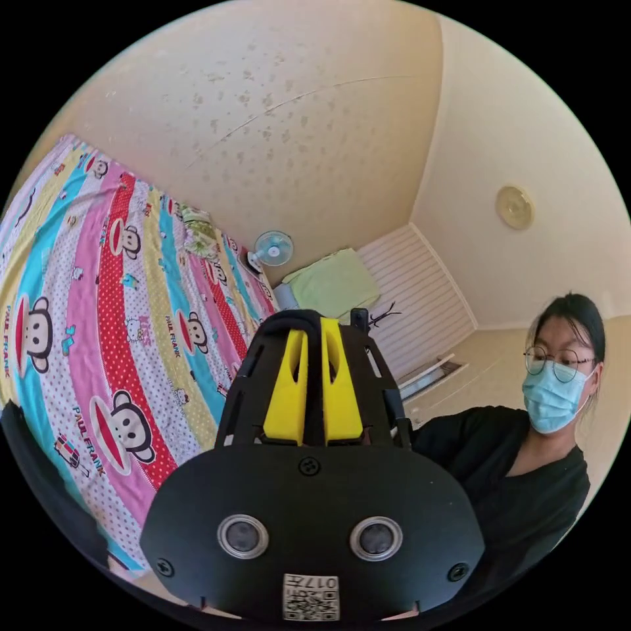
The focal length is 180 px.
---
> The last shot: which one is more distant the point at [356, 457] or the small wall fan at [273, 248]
small wall fan at [273, 248]
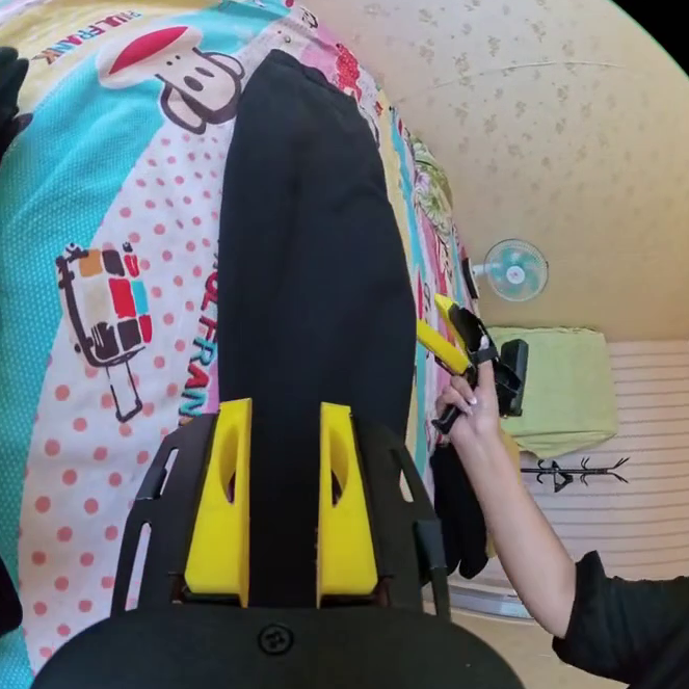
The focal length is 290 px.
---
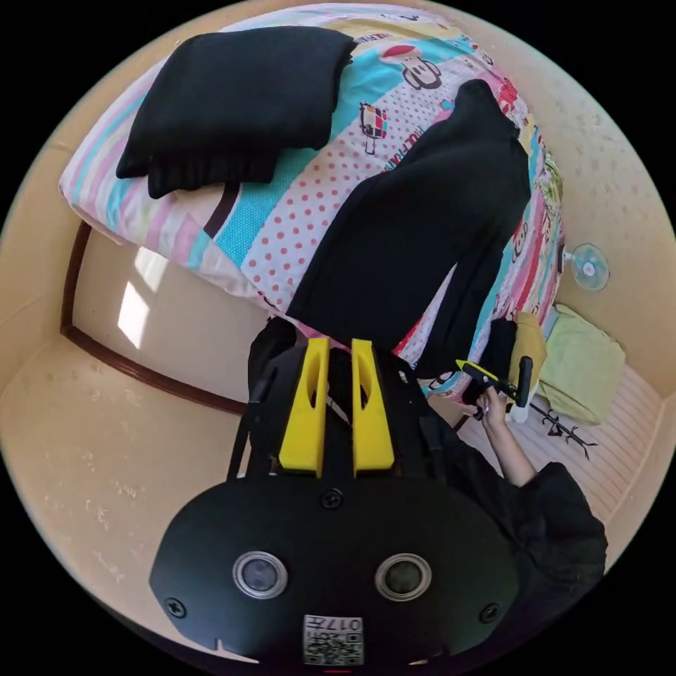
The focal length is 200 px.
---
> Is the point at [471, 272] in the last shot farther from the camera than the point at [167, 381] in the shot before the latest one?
yep
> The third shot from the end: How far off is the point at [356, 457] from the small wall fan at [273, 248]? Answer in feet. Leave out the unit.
5.2
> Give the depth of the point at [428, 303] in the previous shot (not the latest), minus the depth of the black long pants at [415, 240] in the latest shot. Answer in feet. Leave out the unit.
1.4
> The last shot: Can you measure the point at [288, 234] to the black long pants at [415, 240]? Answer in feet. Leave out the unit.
0.6
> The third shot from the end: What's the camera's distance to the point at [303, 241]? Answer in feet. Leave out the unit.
6.5
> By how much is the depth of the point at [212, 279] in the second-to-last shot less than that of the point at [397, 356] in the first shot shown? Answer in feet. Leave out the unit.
7.5
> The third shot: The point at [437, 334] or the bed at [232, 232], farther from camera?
point at [437, 334]
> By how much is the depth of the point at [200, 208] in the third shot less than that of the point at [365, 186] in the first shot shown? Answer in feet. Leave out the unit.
4.5
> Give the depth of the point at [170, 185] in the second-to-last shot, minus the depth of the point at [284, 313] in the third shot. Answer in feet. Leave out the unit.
-0.3
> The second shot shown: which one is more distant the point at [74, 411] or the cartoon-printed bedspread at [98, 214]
cartoon-printed bedspread at [98, 214]
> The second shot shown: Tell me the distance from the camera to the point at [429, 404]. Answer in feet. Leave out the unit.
2.0
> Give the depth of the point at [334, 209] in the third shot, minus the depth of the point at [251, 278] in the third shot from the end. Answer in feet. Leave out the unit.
-3.9
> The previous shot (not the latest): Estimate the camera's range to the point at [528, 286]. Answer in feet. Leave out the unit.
4.5
